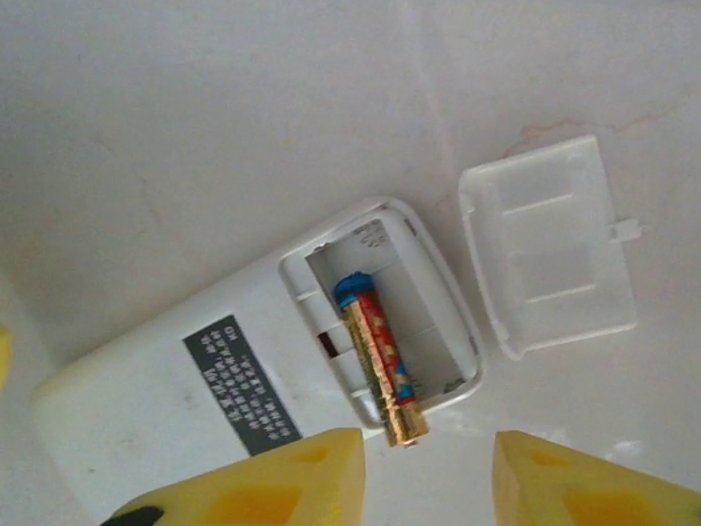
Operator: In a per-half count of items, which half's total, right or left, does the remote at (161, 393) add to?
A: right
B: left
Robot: B
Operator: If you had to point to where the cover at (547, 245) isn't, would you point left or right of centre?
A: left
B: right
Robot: A
